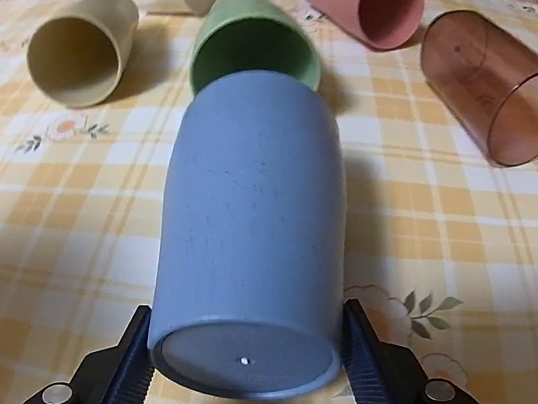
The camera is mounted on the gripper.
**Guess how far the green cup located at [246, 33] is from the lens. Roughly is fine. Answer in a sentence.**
The camera is separated from the green cup located at [246, 33] by 9 in.

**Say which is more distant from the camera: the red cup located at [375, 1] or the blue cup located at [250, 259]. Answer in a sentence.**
Of the red cup located at [375, 1] and the blue cup located at [250, 259], the one with the larger depth is the red cup.

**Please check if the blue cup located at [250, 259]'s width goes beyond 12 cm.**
No

